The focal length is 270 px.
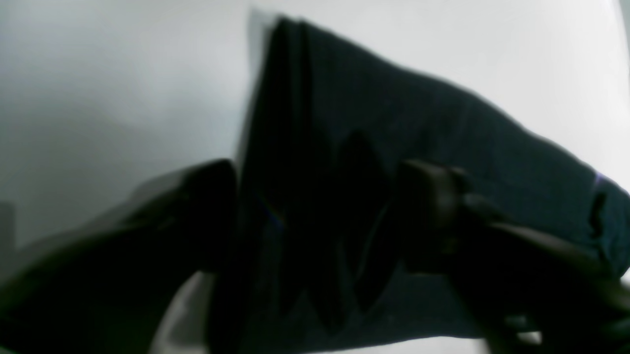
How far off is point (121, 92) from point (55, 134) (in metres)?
0.027

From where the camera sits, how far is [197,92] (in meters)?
0.115

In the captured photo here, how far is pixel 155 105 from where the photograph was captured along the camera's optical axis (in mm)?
108

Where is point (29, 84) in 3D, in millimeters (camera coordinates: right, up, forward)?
(-101, 33, 91)

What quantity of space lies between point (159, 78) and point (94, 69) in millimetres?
21

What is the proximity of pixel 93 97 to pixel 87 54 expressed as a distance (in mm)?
16

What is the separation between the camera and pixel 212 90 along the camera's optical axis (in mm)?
118

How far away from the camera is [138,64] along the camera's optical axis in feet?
0.344

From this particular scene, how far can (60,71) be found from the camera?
95 mm

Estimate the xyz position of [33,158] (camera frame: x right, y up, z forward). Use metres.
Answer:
(-0.101, 0.008, 0.092)

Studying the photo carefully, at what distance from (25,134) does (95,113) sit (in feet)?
0.072

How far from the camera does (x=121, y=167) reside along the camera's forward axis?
0.342ft

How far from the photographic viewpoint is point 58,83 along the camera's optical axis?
0.094 metres

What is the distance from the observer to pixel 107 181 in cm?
10.3

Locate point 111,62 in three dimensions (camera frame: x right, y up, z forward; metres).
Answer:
(-0.080, 0.045, 0.101)

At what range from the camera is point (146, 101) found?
107 mm
